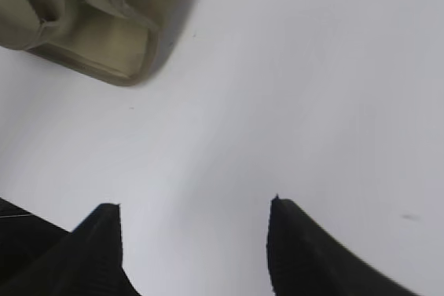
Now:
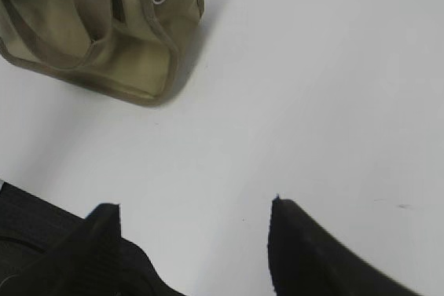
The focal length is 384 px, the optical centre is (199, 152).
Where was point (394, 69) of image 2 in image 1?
[422, 49]
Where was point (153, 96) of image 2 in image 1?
[128, 76]
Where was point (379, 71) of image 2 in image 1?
[405, 50]
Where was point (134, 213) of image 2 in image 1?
hidden
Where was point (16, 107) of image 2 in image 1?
out of view
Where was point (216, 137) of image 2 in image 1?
[203, 129]
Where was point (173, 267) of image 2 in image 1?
[150, 276]
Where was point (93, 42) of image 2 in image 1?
[42, 22]
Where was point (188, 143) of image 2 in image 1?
[170, 135]
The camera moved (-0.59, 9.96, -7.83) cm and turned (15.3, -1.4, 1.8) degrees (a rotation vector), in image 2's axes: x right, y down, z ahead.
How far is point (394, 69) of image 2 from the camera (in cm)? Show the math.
Match in image 1: (422, 49)
Lens distortion: small
With the camera's turn undone = (422, 49) rotated by (-15.3, 1.4, -1.8) degrees = (425, 146)
Shift in y = 146 − 69 = 77 px
Pixels from centre = 146 − 152 = -6 px
Depth = (focal length × move down − pixels from centre × move ahead) / shift = (384 × 9.96 − (-6) × (-7.83)) / 77 = (3824.64 − 46.98) / 77 = 3777.66 / 77 = 49.1 cm
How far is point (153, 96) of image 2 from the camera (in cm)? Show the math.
Match in image 1: (128, 76)
Lens distortion: small
With the camera's turn undone = (128, 76) rotated by (-15.3, 1.4, -1.8) degrees = (138, 182)
Shift in y = 182 − 96 = 86 px
Pixels from centre = 182 − 152 = 30 px
Depth = (focal length × move down − pixels from centre × move ahead) / shift = (384 × 9.96 − 30 × (-7.83)) / 86 = (3824.64 − (-234.9)) / 86 = 4059.54 / 86 = 47.2 cm
